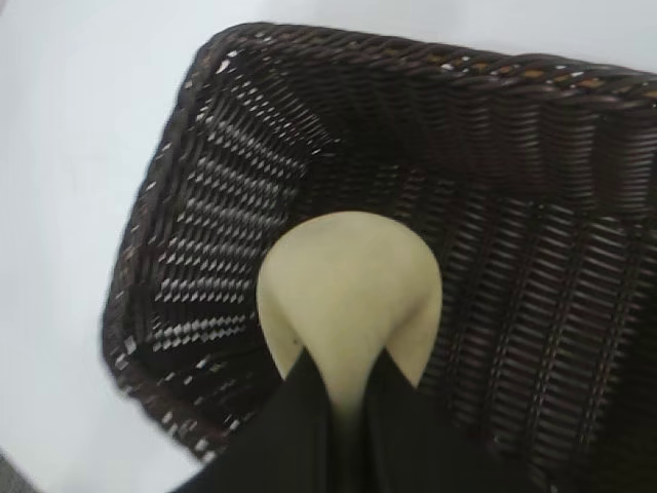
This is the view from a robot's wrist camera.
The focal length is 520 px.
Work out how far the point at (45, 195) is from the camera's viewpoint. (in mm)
About 424 mm.
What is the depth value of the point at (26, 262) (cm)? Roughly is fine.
Looks like 42 cm.
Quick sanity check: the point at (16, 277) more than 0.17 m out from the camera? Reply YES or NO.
YES
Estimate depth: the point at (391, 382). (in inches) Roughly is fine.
The depth is 4 in.
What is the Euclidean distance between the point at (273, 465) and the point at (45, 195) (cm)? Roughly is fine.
My estimate is 42 cm.
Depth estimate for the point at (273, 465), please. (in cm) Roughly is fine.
Approximately 7 cm.
